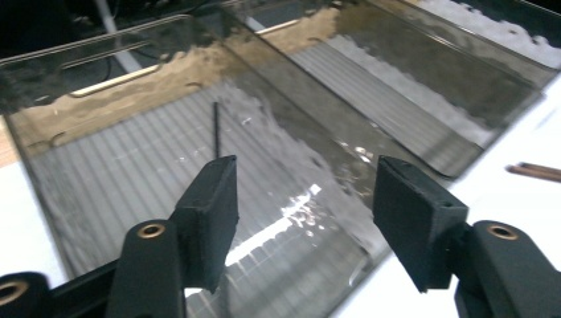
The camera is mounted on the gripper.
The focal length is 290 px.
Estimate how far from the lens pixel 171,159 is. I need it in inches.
9.9 in

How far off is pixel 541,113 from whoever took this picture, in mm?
343 mm

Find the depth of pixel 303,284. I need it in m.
0.198 m

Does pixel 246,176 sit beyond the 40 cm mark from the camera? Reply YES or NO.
NO

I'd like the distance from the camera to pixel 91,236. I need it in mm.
202 mm

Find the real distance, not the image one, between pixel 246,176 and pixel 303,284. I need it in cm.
9.7 cm

